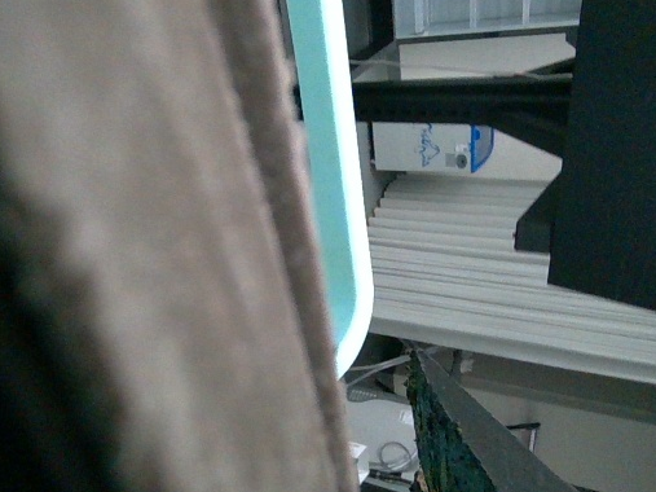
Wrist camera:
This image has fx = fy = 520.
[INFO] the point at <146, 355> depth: 2.3 inches.
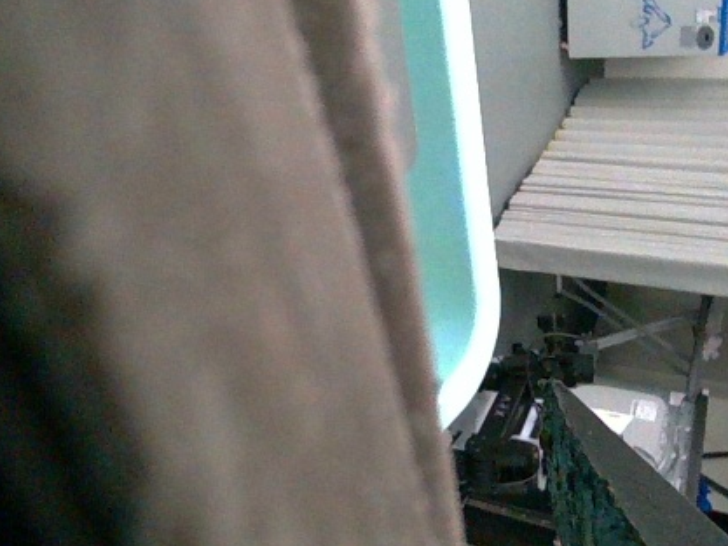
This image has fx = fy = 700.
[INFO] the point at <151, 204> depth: 2.8 inches.
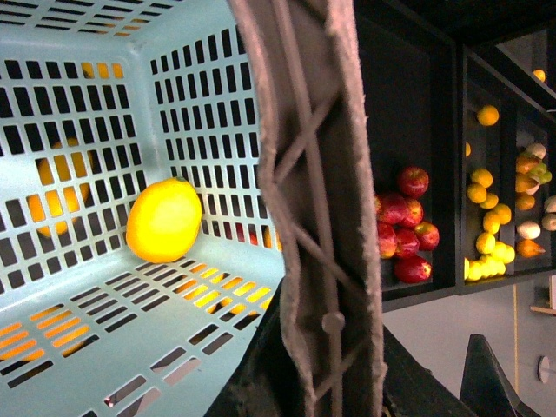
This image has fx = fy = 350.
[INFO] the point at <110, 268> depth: 12.1 inches.
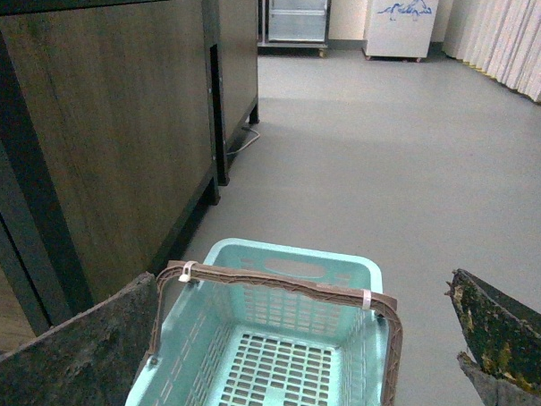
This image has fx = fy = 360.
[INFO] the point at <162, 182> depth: 27.3 inches.
